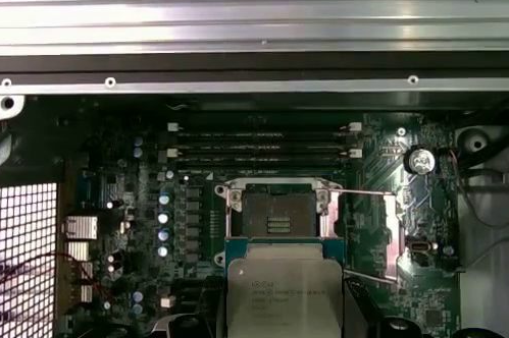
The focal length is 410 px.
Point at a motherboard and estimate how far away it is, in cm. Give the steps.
Location: (148, 223)
Opposite edges: (65, 217), (457, 227)
Size in pixels = sqrt((457 - 65)^2 + (227 - 217)^2) = 392 px
Real size ≈ 30.4 cm
Depth = focal length * real size / size in pixels = 410 * 30.4 / 392 = 31.8 cm
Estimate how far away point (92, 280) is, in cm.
30.8
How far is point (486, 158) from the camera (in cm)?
33.6
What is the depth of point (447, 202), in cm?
32.3
